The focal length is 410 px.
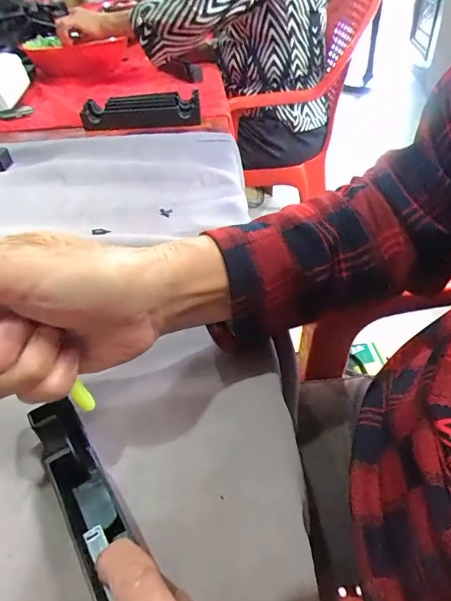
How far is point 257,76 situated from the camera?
91.6cm

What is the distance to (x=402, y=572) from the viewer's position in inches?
9.76

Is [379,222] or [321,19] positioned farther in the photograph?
[321,19]

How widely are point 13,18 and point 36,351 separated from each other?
126.2 cm

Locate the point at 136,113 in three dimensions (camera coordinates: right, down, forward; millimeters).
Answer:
(-145, -305, 664)

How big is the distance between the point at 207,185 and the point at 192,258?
1.025 feet

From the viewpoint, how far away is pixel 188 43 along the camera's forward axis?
0.822 metres

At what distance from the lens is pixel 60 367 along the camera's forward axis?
20.2 cm

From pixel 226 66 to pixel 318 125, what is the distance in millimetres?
256

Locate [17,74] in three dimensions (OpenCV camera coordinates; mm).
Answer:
(-426, -462, 835)

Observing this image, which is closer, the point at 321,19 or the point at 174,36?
the point at 174,36

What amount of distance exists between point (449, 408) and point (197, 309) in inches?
6.09

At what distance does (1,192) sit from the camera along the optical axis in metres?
0.516

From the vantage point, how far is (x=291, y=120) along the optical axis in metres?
0.938

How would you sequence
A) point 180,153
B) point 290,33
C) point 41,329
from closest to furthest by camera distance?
point 41,329
point 180,153
point 290,33

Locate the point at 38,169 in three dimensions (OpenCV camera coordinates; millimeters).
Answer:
(-251, -176, 549)

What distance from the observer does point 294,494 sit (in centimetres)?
23.2

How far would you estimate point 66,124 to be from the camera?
0.686 m

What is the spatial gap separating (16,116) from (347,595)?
847 mm

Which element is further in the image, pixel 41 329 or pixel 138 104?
pixel 138 104

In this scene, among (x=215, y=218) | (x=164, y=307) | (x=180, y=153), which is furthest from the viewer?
(x=180, y=153)

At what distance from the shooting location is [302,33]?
0.886 m

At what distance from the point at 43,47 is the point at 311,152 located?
64.6cm
